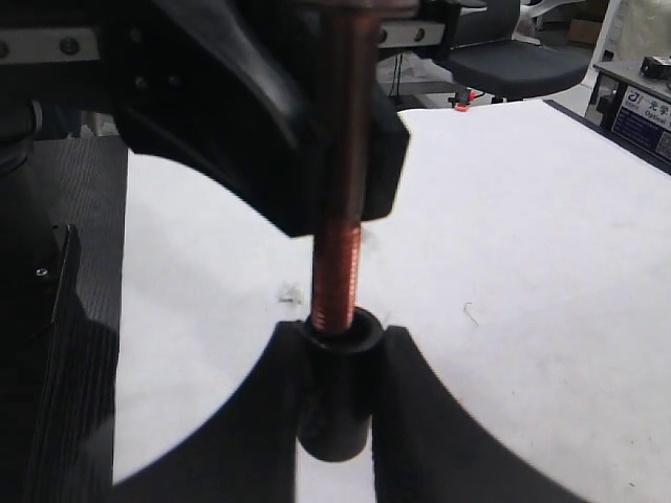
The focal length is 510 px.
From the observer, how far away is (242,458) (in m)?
0.072

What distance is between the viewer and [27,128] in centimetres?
35.5

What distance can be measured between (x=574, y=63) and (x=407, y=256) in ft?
6.124

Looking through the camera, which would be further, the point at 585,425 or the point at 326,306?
the point at 585,425

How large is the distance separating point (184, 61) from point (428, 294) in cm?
33.4

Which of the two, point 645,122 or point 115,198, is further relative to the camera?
point 645,122

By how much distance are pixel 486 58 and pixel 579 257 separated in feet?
5.749

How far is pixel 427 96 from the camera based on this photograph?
260.2 cm

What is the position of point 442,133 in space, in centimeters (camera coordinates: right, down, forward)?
(13.1, -12.4, 67.0)

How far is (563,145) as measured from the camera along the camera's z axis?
0.649 m

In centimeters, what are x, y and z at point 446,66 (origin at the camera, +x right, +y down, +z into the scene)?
(41.3, -64.6, 205.4)

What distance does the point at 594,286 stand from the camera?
1.379 feet

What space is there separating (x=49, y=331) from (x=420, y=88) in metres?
2.331

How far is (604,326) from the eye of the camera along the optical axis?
1.254ft

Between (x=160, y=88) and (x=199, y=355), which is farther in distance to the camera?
(x=199, y=355)

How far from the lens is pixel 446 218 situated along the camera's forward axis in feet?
1.640

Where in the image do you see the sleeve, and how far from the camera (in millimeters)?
(338,393), 111 millimeters

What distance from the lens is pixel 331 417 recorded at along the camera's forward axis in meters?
0.114
